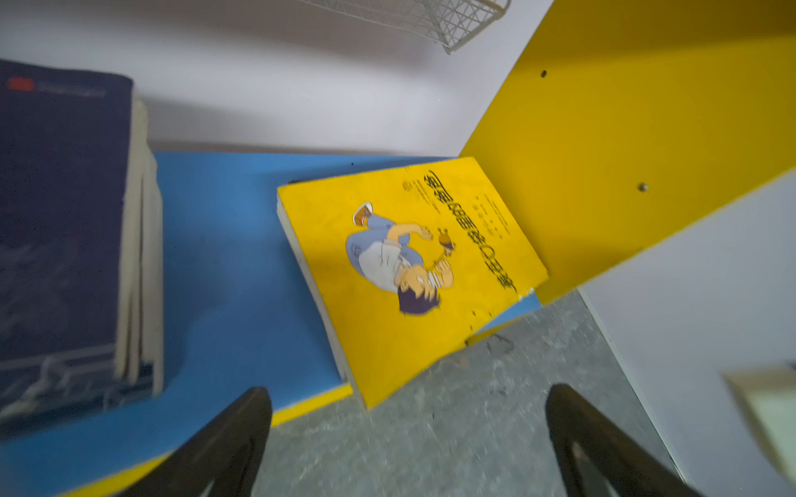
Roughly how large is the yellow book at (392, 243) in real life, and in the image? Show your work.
Actual span ≈ 15.3 cm
Opposite edges: (349, 175), (459, 346)
Apparent span = √((459 - 349)² + (346 - 175)²) = 203 px
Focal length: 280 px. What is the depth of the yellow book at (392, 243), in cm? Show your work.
Depth = focal length · actual span / apparent span = 280 · 15.3 / 203 = 21.1 cm
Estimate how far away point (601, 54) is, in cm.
21.2
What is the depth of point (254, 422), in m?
0.086
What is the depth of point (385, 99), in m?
0.434
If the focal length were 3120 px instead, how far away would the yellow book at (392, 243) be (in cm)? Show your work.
Depth = focal length · actual span / apparent span = 3120 · 15.3 / 203 = 235.2 cm
